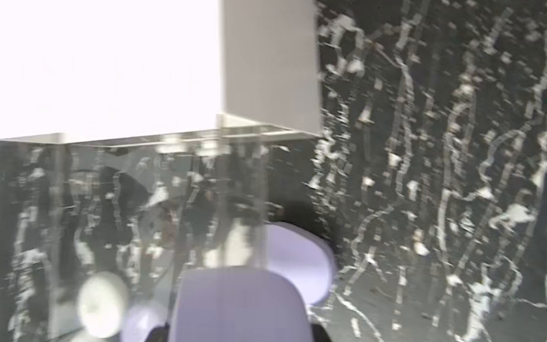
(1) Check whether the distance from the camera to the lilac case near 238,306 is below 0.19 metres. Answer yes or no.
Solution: Yes
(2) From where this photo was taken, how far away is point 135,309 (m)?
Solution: 0.345 metres
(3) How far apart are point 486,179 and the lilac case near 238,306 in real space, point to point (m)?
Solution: 0.220 metres
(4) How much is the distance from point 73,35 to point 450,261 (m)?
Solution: 0.247 metres
